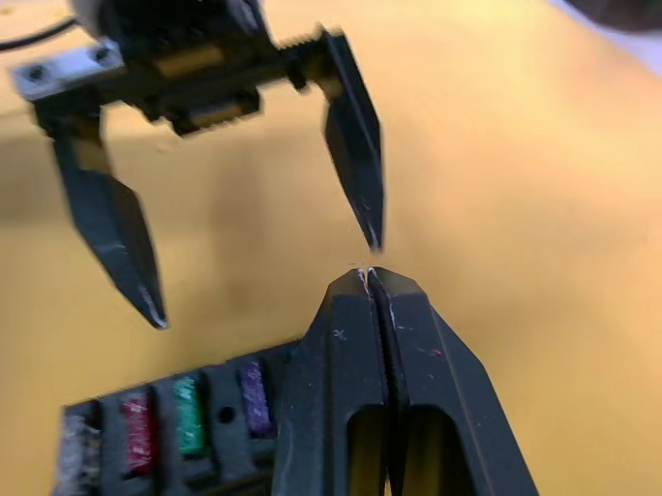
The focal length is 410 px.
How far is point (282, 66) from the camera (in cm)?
15.3
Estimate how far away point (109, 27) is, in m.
0.129
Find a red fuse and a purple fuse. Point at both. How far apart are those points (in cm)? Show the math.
Red fuse: at (134, 405), depth ≈ 12.0 cm
Purple fuse: at (256, 407), depth ≈ 11.9 cm
Offset across the image ≈ 3.6 cm
Depth offset = 12.0 - 11.9 = 0.1 cm
Total distance = √(offset across the image² + depth offset²) = √(3.6² + 0.1²) = 3.6 cm
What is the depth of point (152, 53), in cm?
13.0
